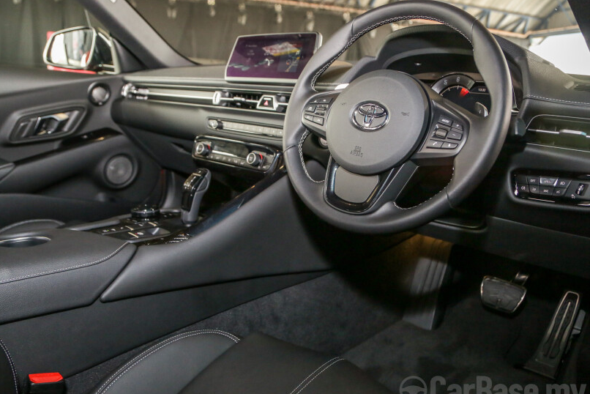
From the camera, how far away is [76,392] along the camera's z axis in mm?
1140

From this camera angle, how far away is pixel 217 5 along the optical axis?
177 inches

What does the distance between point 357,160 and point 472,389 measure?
1.09 metres

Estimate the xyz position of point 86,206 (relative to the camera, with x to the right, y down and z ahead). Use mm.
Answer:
(-950, 45, 2245)

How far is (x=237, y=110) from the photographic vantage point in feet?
5.61

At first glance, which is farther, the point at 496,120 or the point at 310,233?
the point at 310,233

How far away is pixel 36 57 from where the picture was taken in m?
3.48

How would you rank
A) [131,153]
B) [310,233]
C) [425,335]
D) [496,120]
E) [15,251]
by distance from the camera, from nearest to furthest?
[496,120]
[15,251]
[310,233]
[425,335]
[131,153]

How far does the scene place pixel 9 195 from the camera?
2.05 meters

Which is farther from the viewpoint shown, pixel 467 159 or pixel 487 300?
pixel 487 300

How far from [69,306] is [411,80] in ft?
2.75

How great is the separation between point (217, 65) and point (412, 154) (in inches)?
47.7

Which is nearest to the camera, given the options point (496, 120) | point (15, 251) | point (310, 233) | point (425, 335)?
point (496, 120)

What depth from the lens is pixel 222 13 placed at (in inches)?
176

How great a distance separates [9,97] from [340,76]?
155 centimetres

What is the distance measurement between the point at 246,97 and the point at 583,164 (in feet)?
3.41

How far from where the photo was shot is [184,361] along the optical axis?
0.95m

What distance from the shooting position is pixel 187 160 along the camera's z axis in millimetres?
2148

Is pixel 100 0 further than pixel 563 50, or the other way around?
pixel 100 0

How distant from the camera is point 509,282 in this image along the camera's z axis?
1693 millimetres

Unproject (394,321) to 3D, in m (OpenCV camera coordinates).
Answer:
(0.39, 0.49, 1.96)

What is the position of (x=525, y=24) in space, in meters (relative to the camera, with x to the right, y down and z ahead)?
(0.74, -0.55, 1.63)

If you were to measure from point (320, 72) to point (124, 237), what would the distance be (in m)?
0.75
